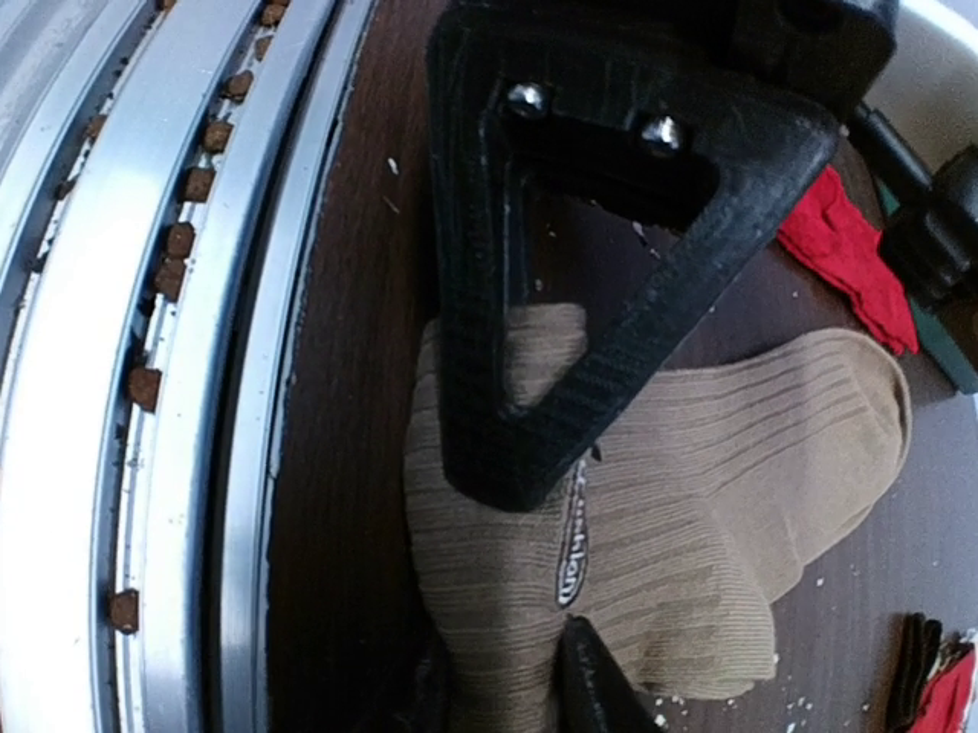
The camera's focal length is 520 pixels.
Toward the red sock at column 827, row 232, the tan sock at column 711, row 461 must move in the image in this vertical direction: up.
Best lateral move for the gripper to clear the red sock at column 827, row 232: left.
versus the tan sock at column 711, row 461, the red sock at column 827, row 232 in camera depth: farther
